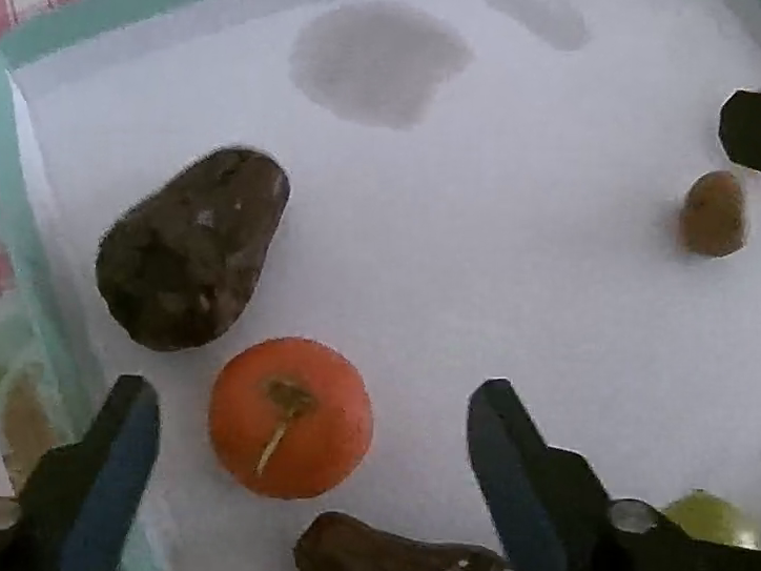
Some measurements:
[request] Sweeping your gaze from the left side of the picture, which of the brown fruit @ column 713, row 216 or the orange tomato-like fruit @ column 286, row 410 would you notice later?
[reply] The brown fruit.
[request] If a laser dot intended for the orange tomato-like fruit @ column 286, row 410 fell on the brown fruit @ column 713, row 216, would the dot be off to the left or right of where it should be?
[reply] Right.
[request] If air were blown at the white tray @ column 496, row 235 from the outside inward toward the photo's middle, which way would the white tray @ column 496, row 235 be pushed, left or right?
[reply] Left.
[request] As a diptych made by cutting this image in two, which panel shows the part of the white tray @ column 496, row 235, right or left?
[reply] Right.
